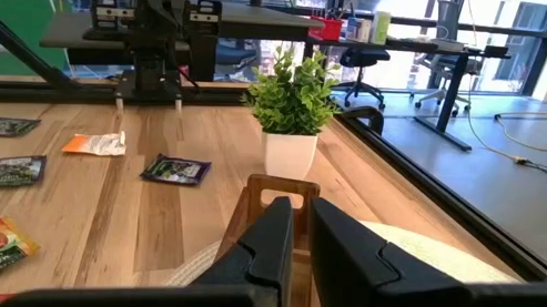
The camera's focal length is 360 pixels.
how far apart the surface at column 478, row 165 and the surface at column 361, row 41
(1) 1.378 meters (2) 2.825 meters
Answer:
1
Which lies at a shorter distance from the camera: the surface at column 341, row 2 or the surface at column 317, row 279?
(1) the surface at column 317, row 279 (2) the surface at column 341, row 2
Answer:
1
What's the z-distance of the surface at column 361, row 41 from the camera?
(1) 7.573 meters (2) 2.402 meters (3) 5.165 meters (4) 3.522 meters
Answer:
2
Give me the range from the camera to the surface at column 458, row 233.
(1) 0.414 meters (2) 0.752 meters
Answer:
1
